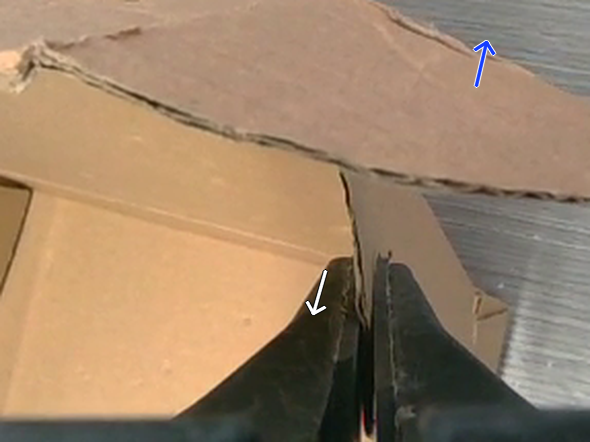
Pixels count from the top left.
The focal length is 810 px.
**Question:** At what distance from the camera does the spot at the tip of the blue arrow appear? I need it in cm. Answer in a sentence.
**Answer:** The estimated depth of the spot at the tip of the blue arrow from the camera is 34.4 cm.

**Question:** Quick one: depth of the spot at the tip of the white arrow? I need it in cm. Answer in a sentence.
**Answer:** The camera is separated from the spot at the tip of the white arrow by 11.5 cm.

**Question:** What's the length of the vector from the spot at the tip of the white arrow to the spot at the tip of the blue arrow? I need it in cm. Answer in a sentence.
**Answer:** Taking depth into account, the spot at the tip of the white arrow and the spot at the tip of the blue arrow are 25.9 cm apart.

